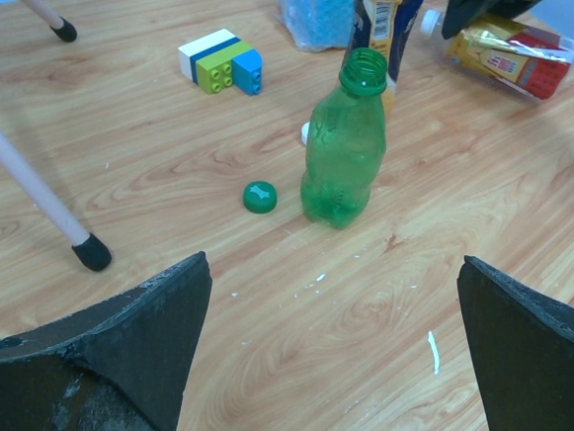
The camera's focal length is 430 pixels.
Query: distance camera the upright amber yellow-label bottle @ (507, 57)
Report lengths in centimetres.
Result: It's roughly 46.5 centimetres from the lens.
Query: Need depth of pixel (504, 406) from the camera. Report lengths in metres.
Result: 0.103 metres.
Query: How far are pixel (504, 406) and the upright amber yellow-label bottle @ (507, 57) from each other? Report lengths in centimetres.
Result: approx 47.4 centimetres
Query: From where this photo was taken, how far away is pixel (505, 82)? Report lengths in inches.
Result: I'd say 19.1 inches.
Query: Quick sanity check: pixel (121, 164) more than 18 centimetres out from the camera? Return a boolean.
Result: True
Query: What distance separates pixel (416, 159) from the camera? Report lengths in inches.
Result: 17.3 inches, roughly.
